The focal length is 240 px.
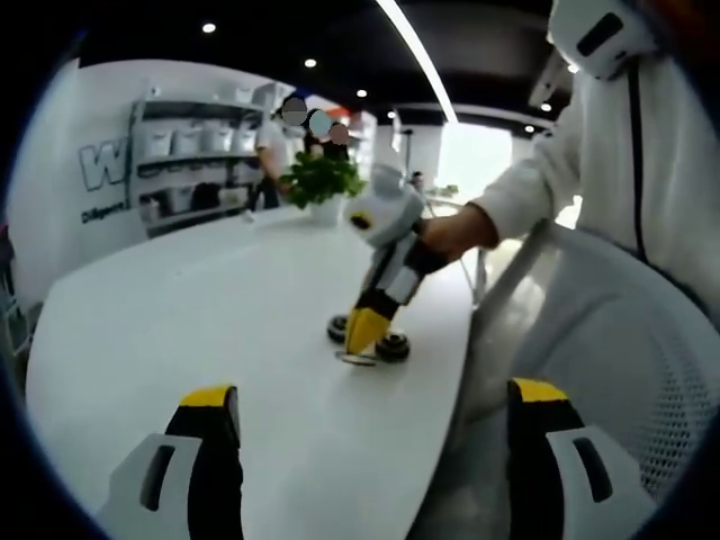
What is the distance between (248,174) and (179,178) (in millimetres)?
955

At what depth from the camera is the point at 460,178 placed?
451.3cm

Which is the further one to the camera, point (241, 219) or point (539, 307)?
point (241, 219)

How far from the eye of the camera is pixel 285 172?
1.52 metres

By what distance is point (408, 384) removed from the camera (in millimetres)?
229

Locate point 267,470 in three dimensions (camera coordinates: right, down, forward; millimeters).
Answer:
(-77, 149, 126)

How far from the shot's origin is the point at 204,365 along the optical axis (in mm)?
217

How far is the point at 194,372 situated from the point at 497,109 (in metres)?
5.08

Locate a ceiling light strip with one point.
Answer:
[420, 52]

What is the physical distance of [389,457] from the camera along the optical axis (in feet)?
0.49

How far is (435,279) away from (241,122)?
9.653 ft

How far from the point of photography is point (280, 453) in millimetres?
143

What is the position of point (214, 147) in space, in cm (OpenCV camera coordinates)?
(-141.7, -119.0, 164.2)

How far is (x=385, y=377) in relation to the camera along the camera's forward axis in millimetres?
238

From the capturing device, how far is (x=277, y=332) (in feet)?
0.97

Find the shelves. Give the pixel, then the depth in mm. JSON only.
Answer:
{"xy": [186, 158], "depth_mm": 1457}

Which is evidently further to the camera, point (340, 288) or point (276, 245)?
point (276, 245)

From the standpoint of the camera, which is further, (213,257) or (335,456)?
(213,257)

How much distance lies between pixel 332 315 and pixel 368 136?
4.99 m
